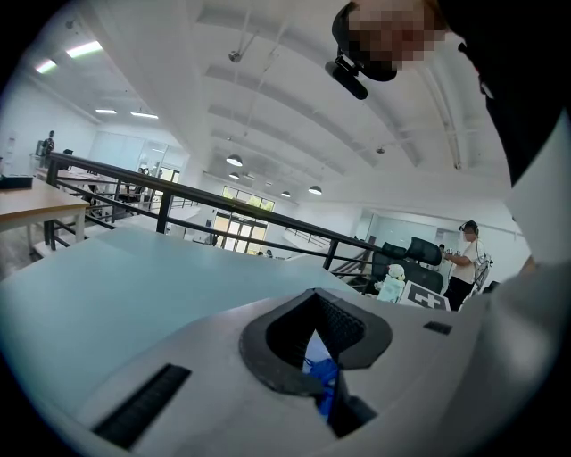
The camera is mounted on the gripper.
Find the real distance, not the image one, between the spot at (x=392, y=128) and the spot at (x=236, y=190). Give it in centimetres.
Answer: Best guess: 645.1 cm.
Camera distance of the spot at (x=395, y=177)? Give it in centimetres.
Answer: About 350.0 cm from the camera.
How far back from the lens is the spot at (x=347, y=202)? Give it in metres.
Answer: About 5.013 m.
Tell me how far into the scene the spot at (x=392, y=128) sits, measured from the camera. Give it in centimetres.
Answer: 212.9 cm, roughly.
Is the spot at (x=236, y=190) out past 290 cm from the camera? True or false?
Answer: True.
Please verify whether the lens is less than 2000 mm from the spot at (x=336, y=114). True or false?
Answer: False.
